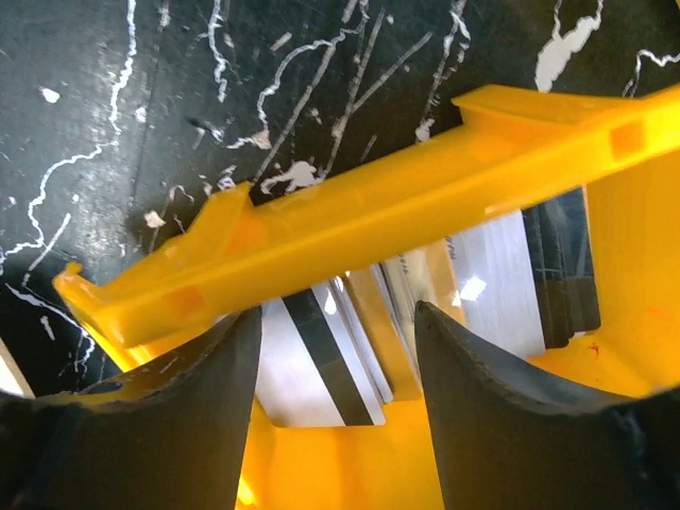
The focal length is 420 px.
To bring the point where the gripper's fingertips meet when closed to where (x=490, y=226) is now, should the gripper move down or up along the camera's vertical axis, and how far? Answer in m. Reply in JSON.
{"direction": "up", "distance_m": 0.030}

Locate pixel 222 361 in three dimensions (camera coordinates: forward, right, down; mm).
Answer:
(99, -29, 24)

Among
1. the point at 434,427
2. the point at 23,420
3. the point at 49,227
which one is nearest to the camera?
the point at 23,420

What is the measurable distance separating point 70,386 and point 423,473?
0.150m

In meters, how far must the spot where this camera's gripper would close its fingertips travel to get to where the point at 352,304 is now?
0.007

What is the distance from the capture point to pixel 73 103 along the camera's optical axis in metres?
0.132

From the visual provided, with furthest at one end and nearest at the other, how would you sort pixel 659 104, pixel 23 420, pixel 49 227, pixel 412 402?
pixel 412 402
pixel 49 227
pixel 659 104
pixel 23 420

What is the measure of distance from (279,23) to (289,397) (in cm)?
13.7

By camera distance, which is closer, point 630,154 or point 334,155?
point 630,154

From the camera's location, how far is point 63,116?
0.436ft

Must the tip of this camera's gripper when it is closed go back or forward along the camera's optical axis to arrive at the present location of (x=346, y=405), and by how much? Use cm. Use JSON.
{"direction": "forward", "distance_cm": 1.8}

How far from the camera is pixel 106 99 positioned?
0.132 m

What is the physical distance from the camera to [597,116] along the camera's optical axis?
0.080m

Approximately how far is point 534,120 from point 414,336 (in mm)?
90

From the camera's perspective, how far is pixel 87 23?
0.123 metres

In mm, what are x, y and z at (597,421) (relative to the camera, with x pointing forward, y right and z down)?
(46, 28, 18)

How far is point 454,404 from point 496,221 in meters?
0.066

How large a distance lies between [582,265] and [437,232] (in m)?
0.098

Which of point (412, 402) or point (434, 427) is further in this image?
point (412, 402)

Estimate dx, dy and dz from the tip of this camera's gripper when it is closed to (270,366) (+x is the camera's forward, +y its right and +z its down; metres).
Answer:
(0.014, -0.027, 0.022)

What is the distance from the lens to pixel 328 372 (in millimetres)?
160

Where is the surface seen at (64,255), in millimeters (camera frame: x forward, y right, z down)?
(152, -103, -1)

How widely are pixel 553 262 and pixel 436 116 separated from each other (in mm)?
67

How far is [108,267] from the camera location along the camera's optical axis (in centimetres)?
15.6

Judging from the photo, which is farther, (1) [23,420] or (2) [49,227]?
(2) [49,227]

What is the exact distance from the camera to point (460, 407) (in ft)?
0.304

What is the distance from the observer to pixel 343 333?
0.152m
